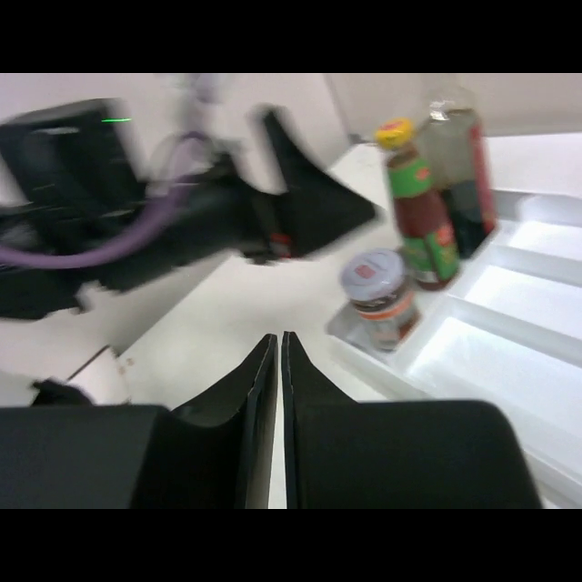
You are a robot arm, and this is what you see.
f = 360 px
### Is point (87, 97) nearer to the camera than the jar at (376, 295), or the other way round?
Going with the jar at (376, 295).

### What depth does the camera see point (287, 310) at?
Depth: 51.9 cm.

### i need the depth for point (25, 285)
About 22.8 cm.

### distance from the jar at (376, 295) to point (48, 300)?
It's about 25.5 cm.

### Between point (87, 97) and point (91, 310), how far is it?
Best guess: 36.7 cm.

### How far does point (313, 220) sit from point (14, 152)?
About 17.8 cm apart.

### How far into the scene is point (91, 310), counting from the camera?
That's 67.4 cm.

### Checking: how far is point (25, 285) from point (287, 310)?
My estimate is 33.6 cm.

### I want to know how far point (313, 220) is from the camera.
Roughly 25.0 cm from the viewpoint.

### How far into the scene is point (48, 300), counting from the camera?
About 23.8 cm from the camera.

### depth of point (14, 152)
About 19.2 cm from the camera.

